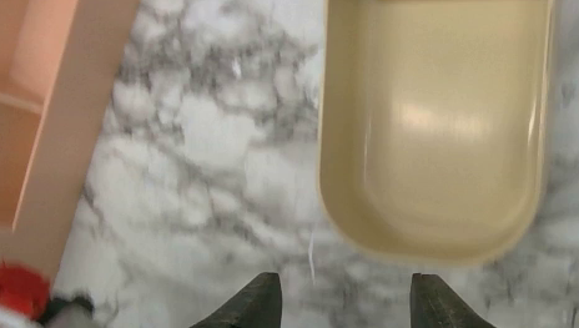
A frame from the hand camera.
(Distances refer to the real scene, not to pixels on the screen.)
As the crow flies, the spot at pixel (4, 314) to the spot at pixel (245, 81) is 7.1 inches.
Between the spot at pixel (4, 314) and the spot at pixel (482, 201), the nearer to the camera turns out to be the spot at pixel (4, 314).
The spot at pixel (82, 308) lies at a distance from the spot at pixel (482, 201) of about 7.1 inches.
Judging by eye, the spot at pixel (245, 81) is 13.0 inches from the camera.
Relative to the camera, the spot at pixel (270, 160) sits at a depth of 12.6 inches.
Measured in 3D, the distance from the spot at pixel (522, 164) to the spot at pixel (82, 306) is 7.8 inches.
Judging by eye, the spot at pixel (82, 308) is 8.0 inches from the camera.
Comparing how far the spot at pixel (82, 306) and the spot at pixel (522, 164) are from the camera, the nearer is the spot at pixel (82, 306).
